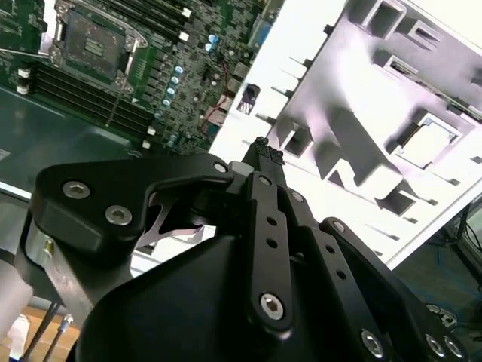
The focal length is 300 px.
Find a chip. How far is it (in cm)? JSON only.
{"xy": [94, 47], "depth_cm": 31.8}
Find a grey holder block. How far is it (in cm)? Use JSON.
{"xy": [425, 37], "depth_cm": 30.0}
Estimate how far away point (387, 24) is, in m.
0.282
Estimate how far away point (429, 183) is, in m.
0.417
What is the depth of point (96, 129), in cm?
36.7
